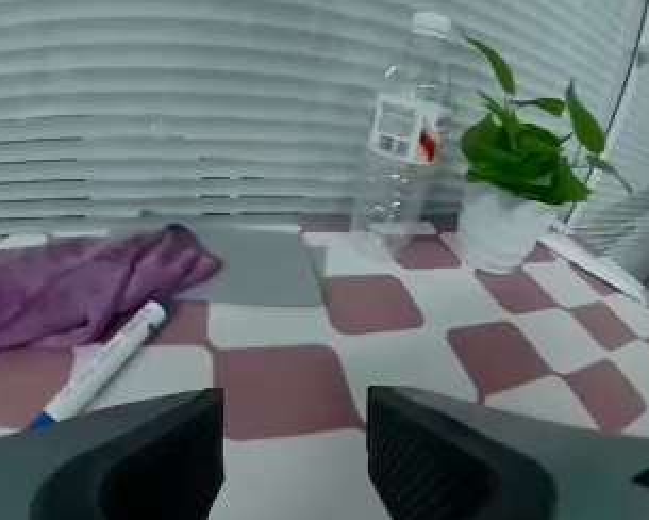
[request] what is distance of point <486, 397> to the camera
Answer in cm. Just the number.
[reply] 21.5
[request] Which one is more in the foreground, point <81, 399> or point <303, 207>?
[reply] point <81, 399>
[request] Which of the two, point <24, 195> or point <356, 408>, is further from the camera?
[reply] point <24, 195>
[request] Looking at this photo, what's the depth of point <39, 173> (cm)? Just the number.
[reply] 25.6
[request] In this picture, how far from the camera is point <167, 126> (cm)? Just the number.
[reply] 28.0
